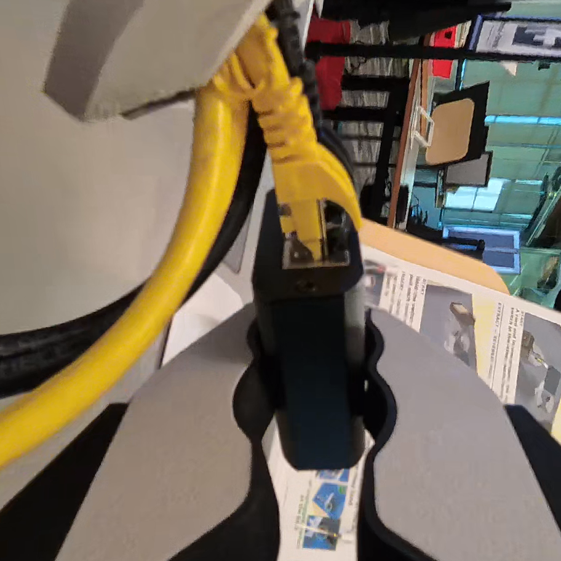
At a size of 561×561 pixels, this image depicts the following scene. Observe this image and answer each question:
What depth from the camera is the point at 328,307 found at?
8.8 centimetres

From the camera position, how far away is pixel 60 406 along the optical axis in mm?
71

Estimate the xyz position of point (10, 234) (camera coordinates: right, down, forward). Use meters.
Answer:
(-0.150, -0.022, 0.300)

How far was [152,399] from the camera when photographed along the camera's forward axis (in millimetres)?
93

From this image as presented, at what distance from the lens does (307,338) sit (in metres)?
0.09

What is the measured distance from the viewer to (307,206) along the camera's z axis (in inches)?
3.52

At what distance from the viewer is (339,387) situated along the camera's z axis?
0.10m

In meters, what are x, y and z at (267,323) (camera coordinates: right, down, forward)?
(-0.002, 0.009, 0.093)

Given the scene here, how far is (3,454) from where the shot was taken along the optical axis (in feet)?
0.22

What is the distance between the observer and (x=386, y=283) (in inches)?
18.13

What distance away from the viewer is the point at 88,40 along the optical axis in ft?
0.23

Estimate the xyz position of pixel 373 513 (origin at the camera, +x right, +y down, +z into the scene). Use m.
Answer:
(0.014, 0.034, 0.067)
